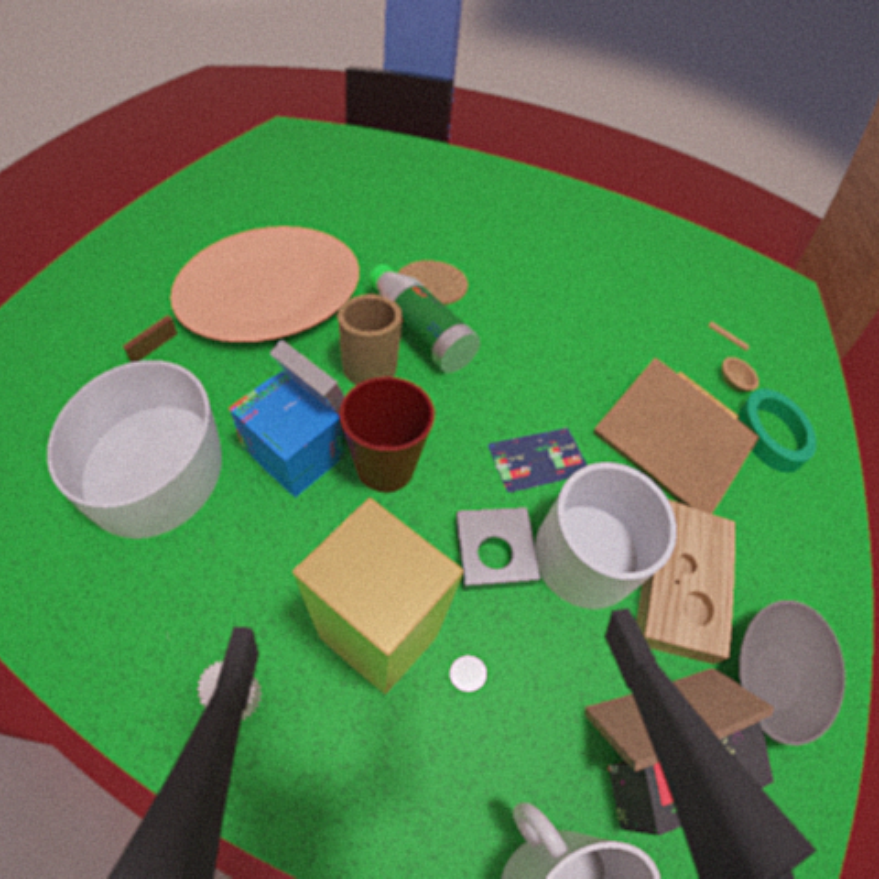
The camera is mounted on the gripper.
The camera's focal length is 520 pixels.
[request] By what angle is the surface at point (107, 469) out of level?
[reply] 0 deg
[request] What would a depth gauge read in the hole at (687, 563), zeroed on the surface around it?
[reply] 1.0 centimeters
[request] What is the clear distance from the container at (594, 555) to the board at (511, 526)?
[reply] 0.5 centimeters
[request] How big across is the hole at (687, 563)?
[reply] 2.0 centimeters
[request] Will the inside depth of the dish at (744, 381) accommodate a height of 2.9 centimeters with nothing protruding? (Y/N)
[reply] N
